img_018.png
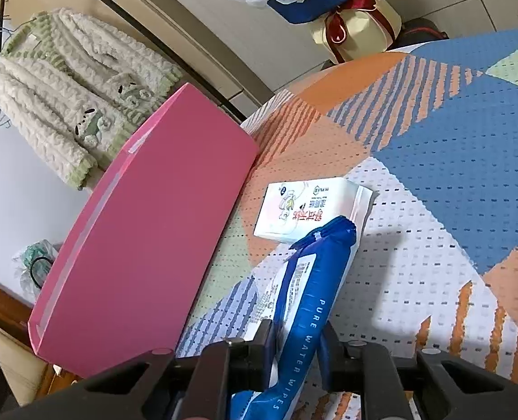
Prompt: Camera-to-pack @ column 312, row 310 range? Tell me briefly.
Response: It's 0.121 metres away.

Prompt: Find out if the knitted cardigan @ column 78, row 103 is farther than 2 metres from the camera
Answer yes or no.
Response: No.

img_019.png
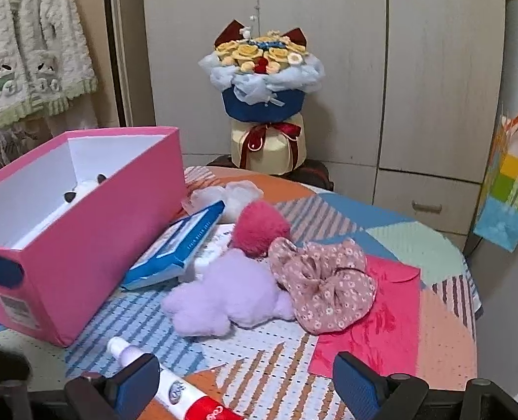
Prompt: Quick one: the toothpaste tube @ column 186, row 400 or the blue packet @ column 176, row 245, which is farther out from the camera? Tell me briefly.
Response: My answer is the blue packet.

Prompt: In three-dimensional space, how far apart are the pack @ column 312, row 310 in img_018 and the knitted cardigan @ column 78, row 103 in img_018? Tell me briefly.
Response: Looks like 1.128 metres.

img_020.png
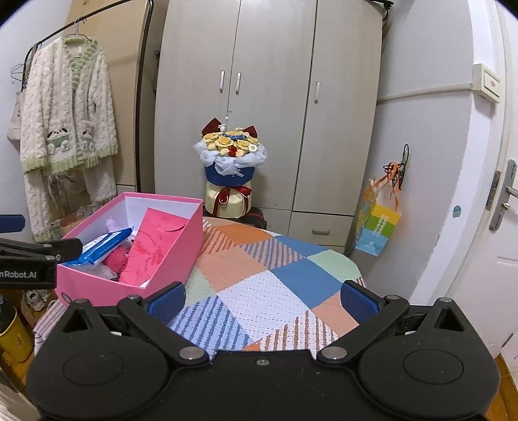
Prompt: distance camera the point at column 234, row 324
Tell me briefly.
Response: I'd say 0.365 metres.

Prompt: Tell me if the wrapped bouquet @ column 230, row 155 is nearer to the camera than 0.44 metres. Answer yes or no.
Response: No.

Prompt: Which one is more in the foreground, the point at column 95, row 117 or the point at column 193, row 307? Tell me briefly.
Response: The point at column 193, row 307, I think.

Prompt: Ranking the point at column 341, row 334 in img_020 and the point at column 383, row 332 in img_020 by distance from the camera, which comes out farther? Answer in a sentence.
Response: That would be the point at column 341, row 334 in img_020.

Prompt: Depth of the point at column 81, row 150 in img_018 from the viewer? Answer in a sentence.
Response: The camera is 0.962 metres from the point at column 81, row 150 in img_018.

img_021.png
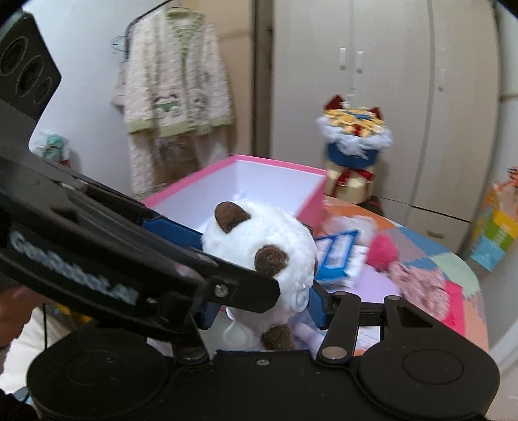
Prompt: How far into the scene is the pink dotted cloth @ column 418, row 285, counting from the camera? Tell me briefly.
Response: 0.273 metres or so.

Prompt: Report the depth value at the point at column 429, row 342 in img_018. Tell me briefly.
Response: Roughly 0.124 metres from the viewpoint.

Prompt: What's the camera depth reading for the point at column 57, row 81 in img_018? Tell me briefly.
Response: The depth is 0.928 metres.

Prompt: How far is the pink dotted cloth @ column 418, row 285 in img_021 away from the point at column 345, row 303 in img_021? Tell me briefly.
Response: They're about 0.260 metres apart.

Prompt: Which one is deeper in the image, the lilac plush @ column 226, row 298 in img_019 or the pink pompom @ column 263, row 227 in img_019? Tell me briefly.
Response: The more distant is the pink pompom.

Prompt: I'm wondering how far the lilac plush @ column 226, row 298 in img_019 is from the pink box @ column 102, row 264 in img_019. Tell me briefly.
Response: Estimated: 0.130 metres.

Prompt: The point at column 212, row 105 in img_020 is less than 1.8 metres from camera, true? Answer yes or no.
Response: Yes.

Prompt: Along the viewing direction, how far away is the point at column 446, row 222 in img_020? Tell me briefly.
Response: I'd estimate 0.538 metres.

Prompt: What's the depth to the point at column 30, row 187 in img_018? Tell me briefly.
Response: 1.370 metres or so.

